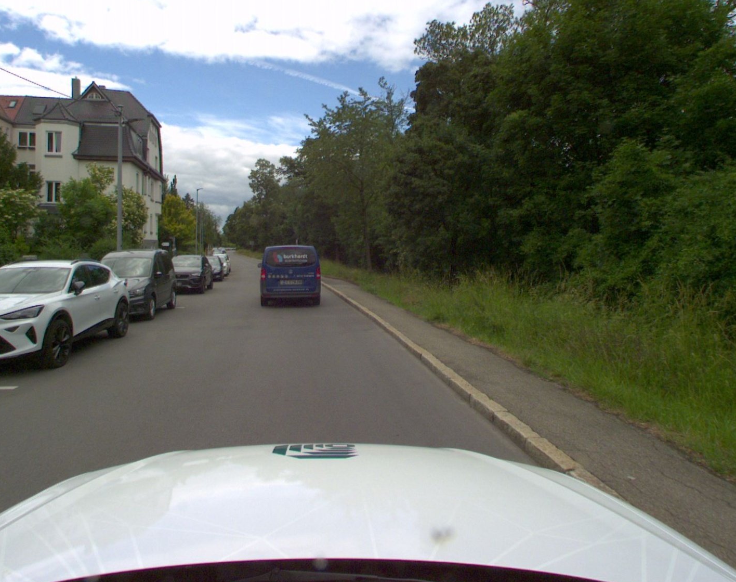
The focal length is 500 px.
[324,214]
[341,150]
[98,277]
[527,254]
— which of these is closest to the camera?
[98,277]

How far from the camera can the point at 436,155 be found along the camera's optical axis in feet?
67.9

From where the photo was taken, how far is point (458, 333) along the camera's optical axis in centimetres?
930

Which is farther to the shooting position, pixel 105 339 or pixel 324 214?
pixel 324 214

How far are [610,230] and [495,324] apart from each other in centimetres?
593

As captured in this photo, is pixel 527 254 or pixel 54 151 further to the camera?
pixel 54 151

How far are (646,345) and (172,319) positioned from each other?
26.6 ft

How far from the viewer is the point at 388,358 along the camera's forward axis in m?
6.85

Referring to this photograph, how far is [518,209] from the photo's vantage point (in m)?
19.1

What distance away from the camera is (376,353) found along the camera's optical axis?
278 inches

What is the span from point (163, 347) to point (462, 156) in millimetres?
16135

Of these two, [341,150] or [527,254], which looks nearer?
[527,254]

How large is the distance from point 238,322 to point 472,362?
17.0ft

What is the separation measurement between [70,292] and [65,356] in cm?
164

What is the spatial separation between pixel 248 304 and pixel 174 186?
6244 centimetres

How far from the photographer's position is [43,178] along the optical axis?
32.1 m

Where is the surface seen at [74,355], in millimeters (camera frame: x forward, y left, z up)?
(6074, 3751, -819)

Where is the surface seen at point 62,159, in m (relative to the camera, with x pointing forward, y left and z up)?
(36.65, 24.33, 10.22)

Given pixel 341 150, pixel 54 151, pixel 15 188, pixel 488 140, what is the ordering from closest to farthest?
pixel 488 140
pixel 15 188
pixel 341 150
pixel 54 151

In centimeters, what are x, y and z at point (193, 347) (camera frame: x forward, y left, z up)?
(699, 251, -79)

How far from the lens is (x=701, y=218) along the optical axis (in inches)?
349

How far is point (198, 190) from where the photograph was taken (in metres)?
51.5

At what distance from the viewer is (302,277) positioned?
14.5m
